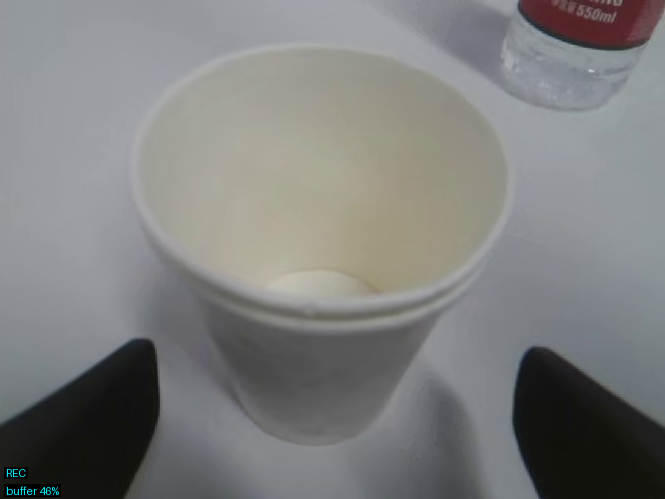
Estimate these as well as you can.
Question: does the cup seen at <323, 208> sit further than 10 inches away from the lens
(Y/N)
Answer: N.

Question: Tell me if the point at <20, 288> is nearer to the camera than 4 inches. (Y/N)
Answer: N.

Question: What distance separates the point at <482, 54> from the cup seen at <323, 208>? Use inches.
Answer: About 7.2 inches, straight-line.

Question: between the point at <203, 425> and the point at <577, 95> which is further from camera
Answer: Looks like the point at <577, 95>.

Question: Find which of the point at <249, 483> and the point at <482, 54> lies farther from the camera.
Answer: The more distant is the point at <482, 54>.

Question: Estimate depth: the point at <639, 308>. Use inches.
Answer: Around 6.9 inches.

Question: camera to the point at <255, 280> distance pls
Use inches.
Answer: Depth: 6.6 inches.

